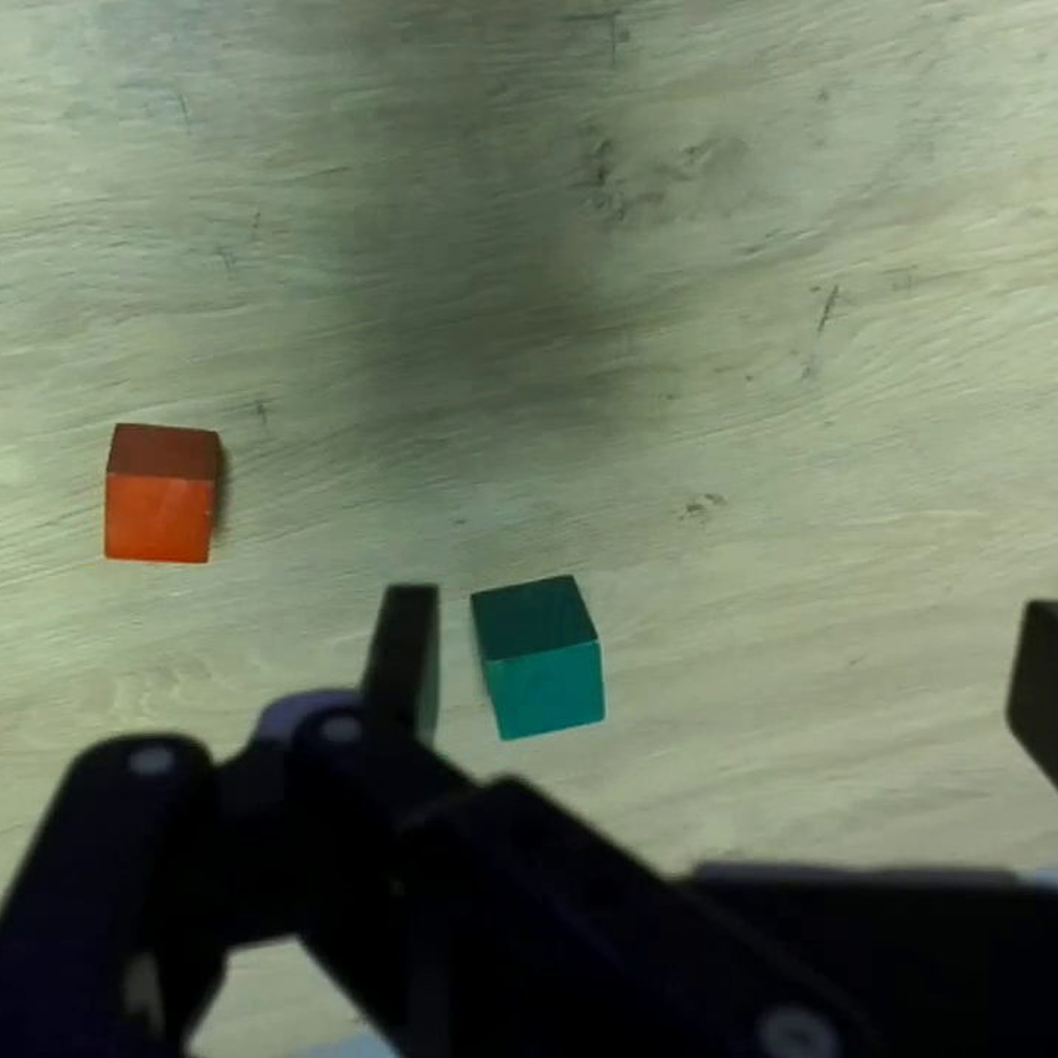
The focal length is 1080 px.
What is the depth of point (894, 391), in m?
0.484
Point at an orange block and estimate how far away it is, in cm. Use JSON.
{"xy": [165, 457], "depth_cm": 41.4}
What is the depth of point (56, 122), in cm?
35.6
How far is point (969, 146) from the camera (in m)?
0.427
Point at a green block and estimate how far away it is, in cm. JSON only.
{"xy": [537, 641], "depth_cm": 47.0}
